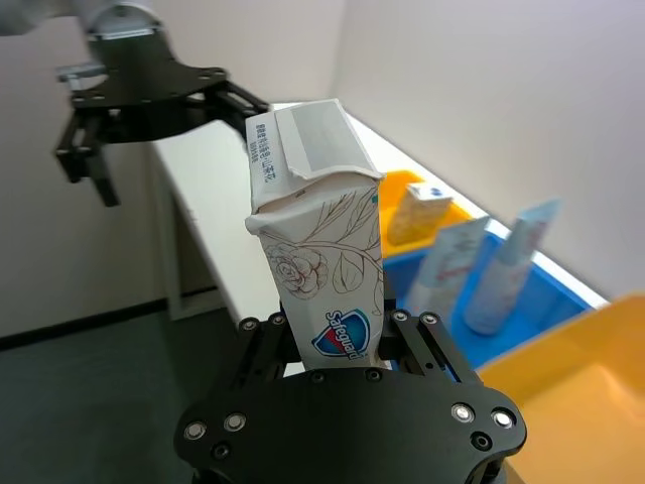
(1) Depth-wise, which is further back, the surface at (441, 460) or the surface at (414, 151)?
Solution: the surface at (414, 151)
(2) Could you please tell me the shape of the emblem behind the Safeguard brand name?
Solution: Shield-shaped
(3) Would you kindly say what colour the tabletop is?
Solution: White
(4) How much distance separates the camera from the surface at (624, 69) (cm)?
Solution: 49.3 cm
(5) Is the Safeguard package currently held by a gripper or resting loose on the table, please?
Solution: Held by a gripper
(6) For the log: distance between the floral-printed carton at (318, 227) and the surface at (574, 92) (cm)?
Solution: 60.1 cm
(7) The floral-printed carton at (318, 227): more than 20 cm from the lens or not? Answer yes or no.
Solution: no
